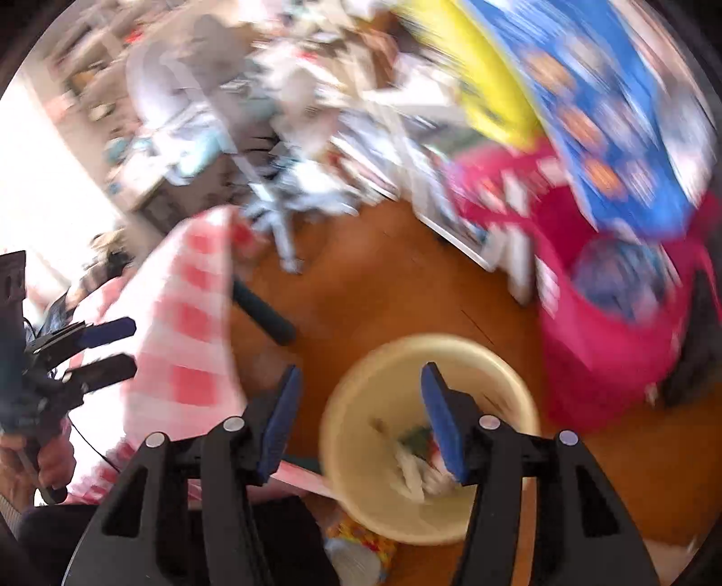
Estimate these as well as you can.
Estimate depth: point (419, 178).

Approx. 585 millimetres.

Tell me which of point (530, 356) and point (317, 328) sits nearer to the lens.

Point (530, 356).

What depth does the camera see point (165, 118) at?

Approx. 531 millimetres.

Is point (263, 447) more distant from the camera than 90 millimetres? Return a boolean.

False

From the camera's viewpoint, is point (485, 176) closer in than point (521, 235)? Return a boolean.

True

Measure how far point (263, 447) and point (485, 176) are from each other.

Approx. 240 millimetres.

